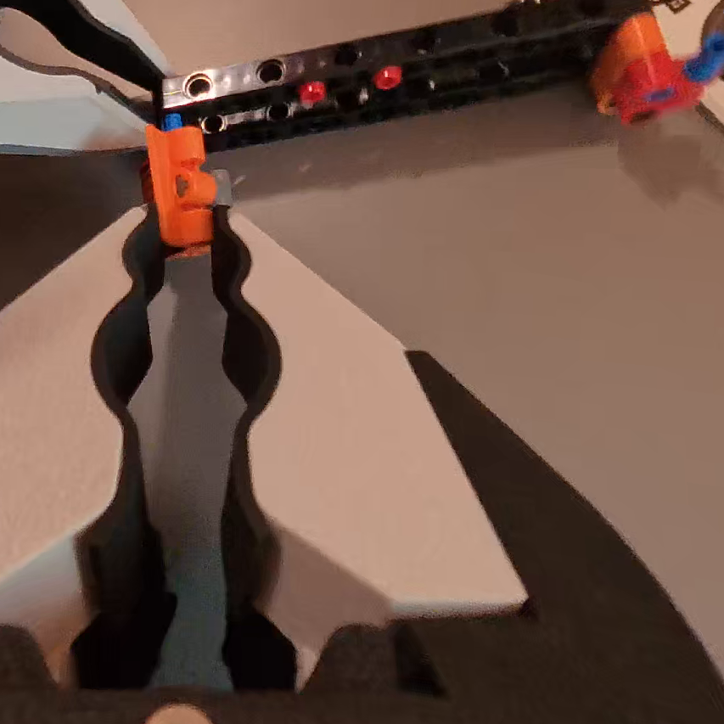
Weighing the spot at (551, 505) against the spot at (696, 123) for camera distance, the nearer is the spot at (551, 505).
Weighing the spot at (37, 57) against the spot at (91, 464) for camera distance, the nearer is the spot at (91, 464).
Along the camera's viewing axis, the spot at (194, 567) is 14.8cm out.
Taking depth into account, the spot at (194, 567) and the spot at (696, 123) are 14.4cm apart.
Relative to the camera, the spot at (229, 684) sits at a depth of 14.4cm.
